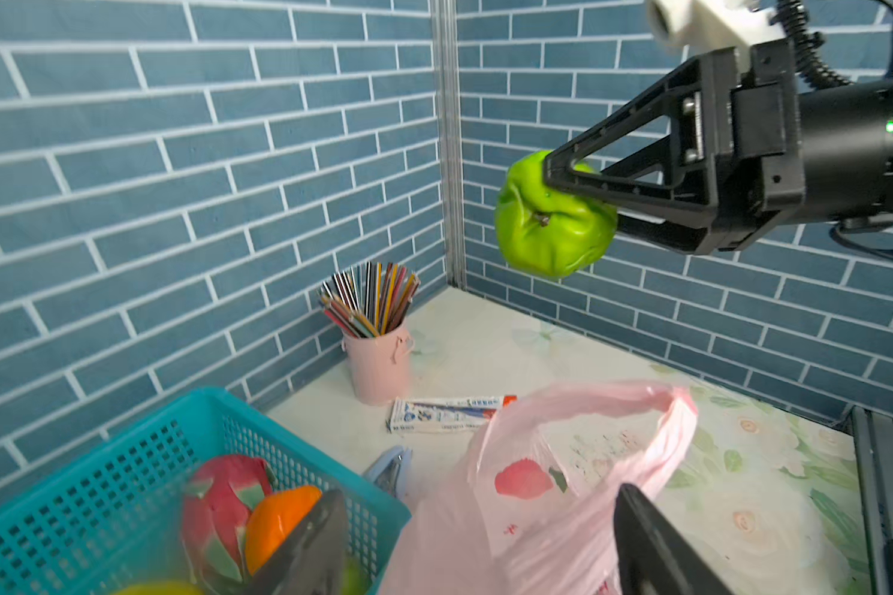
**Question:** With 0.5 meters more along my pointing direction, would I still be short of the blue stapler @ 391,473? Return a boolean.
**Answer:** false

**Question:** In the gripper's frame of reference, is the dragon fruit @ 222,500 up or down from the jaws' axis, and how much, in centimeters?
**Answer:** 27.2 centimeters down

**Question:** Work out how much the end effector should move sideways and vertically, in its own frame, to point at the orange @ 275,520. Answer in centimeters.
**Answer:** 18.0 centimeters left, then 26.5 centimeters down

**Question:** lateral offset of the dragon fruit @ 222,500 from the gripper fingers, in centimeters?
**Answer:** 24.4 centimeters left

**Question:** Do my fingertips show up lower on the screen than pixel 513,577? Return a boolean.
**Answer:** false

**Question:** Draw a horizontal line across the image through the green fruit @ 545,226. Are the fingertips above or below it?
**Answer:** below

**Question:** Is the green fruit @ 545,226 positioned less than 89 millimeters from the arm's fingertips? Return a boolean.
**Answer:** false

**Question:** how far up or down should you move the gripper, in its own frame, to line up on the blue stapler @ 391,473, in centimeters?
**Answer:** 33.8 centimeters down

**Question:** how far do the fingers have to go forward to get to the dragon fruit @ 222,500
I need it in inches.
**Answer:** 7.8 inches

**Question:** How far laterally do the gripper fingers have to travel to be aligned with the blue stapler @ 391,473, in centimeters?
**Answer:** 10.0 centimeters left

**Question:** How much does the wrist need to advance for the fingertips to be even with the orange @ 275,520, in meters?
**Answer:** 0.173 meters

